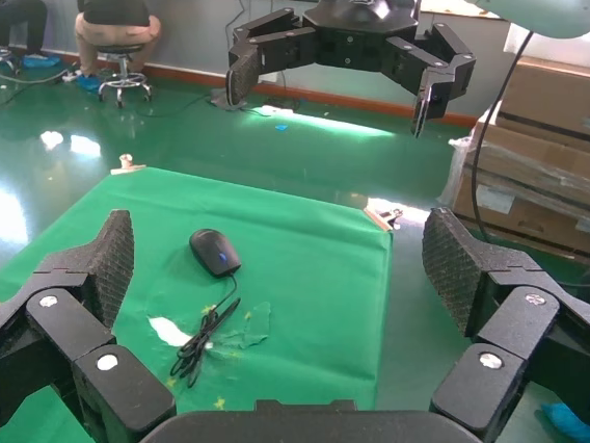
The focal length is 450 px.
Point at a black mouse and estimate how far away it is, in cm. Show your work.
Position in the image: (213, 252)
Edges: (200, 262), (229, 241)
Span in the image = sqrt((229 - 200)^2 + (262 - 241)^2) = 36 px
True span: about 5.9 cm
Distance = focal length * true span / span in the image = 450 * 5.9 / 36 = 73.8 cm
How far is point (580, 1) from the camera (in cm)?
42.2
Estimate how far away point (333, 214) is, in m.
0.88
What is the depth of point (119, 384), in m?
0.08
